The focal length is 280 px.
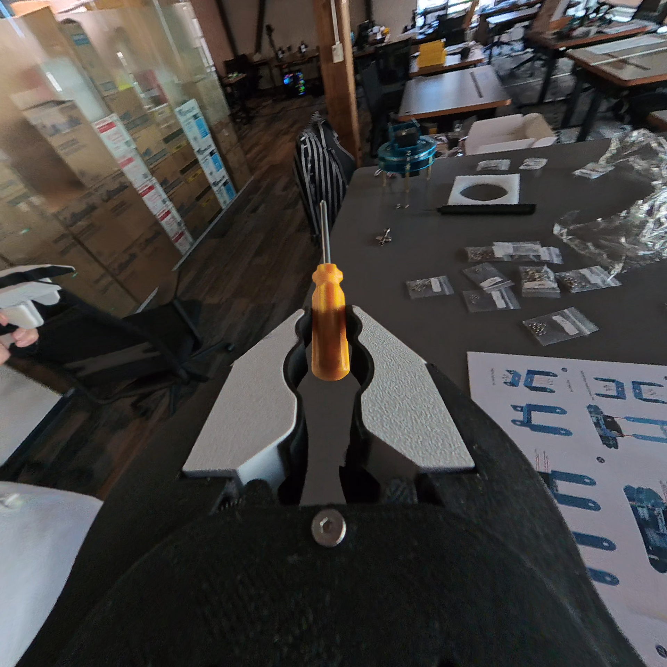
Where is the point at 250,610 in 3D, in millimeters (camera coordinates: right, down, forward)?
(-12, 41, 41)

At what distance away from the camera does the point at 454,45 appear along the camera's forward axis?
11.568 feet

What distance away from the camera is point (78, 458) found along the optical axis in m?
1.590

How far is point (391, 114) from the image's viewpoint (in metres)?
3.068

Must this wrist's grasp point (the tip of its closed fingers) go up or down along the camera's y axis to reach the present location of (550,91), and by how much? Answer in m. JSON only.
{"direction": "up", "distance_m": 3.438}

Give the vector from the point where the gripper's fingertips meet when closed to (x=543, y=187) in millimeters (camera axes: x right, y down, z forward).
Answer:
(401, -265, 379)

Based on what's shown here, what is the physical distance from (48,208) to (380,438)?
8.722 feet

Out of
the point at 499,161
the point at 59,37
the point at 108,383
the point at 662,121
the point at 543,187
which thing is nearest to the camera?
the point at 543,187

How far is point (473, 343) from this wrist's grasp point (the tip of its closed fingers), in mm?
254

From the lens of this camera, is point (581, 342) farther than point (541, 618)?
Yes

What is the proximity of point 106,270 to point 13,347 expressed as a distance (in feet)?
7.276

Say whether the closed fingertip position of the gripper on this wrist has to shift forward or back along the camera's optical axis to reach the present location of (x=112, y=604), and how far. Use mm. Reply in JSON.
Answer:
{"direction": "back", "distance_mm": 111}

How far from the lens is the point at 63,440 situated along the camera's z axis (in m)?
1.694

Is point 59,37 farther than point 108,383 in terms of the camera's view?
Yes

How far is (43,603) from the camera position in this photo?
10.87 inches

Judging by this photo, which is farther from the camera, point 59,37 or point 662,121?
point 59,37

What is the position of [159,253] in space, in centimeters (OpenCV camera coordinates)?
(-161.7, -74.3, 259.7)

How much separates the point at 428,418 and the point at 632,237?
1.753 feet

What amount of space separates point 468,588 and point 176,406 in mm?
1959

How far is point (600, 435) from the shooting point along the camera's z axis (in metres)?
0.249

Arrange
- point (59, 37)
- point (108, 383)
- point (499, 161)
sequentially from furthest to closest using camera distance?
point (59, 37)
point (108, 383)
point (499, 161)

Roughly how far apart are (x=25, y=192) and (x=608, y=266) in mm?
2701

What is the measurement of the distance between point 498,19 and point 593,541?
23.892ft

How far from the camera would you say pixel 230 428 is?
73 mm

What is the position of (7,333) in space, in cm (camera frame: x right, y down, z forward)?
(-46.8, 0.0, 40.1)

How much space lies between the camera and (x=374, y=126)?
8.377 ft

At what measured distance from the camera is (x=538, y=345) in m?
0.322
